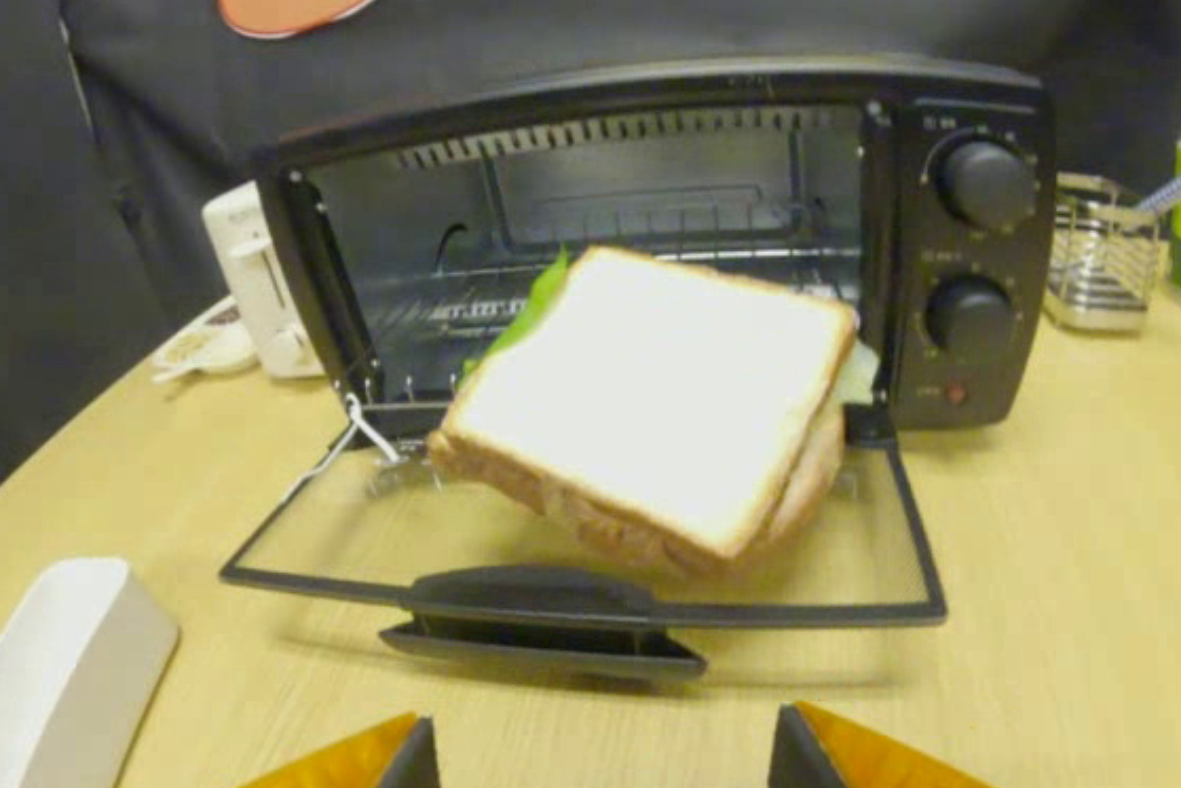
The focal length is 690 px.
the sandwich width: 0.113 meters
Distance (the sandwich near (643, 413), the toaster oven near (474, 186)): 0.325 meters
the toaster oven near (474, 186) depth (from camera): 0.425 meters
